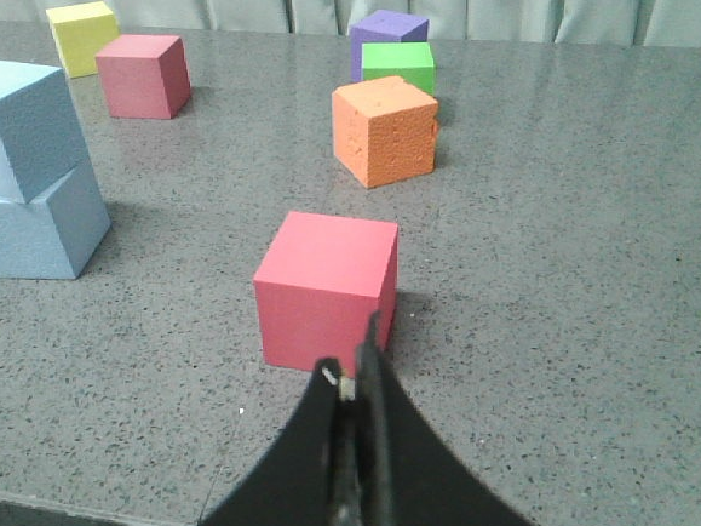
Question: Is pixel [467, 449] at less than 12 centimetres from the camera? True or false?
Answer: false

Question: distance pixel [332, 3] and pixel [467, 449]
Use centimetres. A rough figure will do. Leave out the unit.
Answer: 61

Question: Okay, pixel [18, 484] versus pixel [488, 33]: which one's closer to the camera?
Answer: pixel [18, 484]

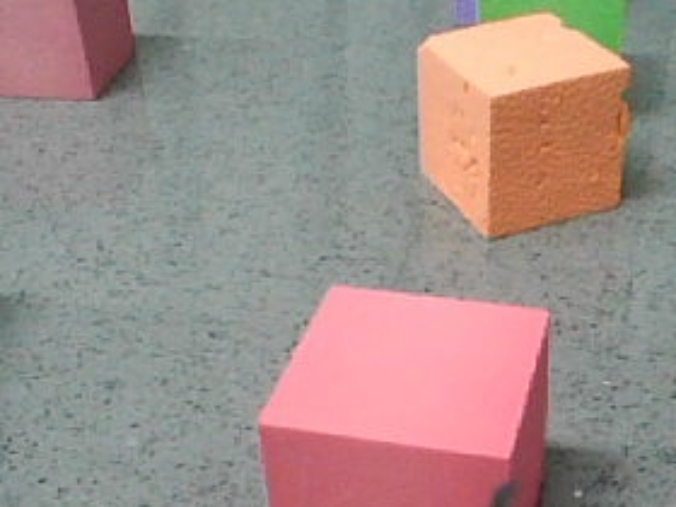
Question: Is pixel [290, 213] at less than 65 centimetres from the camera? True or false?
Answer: true

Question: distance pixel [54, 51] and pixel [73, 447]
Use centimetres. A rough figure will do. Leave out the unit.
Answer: 26

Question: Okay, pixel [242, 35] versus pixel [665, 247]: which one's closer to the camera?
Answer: pixel [665, 247]

